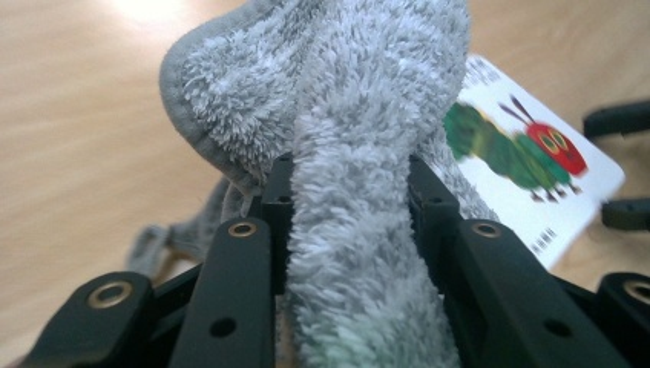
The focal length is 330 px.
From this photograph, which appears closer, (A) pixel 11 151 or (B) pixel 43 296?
(B) pixel 43 296

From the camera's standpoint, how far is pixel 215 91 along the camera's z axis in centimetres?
9.8

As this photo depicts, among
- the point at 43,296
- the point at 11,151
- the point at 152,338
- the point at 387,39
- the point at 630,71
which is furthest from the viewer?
the point at 630,71

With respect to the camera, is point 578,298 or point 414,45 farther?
point 414,45

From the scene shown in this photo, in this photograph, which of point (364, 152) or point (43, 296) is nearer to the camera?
point (364, 152)

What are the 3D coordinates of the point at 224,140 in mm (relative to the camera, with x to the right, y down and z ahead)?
(-30, -13, 100)

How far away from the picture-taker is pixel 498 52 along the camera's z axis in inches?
10.69

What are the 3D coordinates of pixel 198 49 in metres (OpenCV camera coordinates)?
(-0.038, -0.040, 0.099)

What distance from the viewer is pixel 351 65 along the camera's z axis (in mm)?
87

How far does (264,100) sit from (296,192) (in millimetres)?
38

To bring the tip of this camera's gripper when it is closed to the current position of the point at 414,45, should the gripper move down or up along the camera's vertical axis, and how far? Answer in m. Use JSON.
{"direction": "up", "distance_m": 0.034}

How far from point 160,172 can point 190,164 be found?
0.63 inches

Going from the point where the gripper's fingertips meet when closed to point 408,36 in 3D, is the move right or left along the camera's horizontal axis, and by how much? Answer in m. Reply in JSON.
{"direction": "right", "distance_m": 0.019}

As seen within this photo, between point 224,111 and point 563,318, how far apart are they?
0.092 m

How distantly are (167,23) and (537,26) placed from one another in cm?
31.2

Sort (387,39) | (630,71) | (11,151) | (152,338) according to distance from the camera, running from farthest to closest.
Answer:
(630,71) → (11,151) → (387,39) → (152,338)

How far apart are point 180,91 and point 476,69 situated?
0.211 metres

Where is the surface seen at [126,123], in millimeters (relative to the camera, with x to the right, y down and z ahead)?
(-113, -35, 189)

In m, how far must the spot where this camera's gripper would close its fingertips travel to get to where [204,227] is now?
0.085

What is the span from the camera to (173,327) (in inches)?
2.45

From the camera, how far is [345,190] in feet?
0.243

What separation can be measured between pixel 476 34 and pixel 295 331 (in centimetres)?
29.6

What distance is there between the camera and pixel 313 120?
0.085 meters

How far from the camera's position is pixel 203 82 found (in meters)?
0.098

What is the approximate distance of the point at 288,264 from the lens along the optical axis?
0.236ft

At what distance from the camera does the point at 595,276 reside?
181 millimetres

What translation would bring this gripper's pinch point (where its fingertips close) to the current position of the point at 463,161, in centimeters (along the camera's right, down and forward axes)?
(7.4, -0.8, 8.2)
